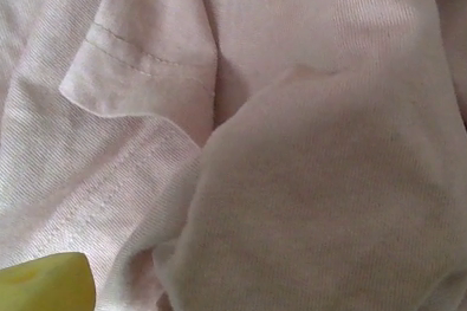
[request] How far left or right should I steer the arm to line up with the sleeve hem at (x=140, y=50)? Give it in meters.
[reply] 0.043 meters left
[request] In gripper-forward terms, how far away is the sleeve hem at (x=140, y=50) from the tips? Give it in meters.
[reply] 0.067 meters
